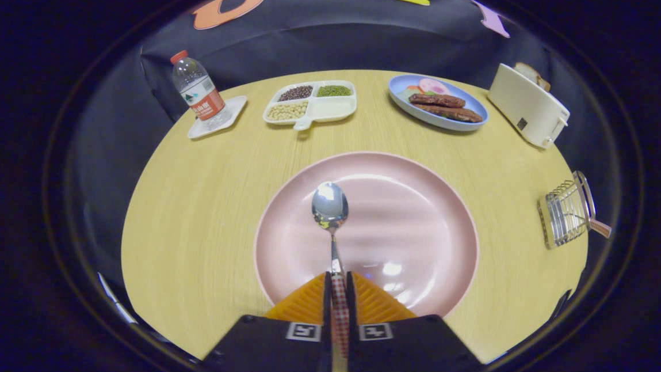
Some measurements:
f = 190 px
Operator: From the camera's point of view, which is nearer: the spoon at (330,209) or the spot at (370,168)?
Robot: Closer: the spoon at (330,209)
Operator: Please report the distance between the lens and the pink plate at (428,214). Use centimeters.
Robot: Approximately 16.7 centimeters.
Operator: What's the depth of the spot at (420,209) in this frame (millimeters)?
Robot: Estimated at 172 millimeters.
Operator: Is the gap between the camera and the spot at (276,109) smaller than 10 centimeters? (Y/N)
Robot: N
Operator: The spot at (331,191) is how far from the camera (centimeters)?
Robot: Maybe 17.2 centimeters.
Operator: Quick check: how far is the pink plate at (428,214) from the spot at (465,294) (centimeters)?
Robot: 10.2 centimeters
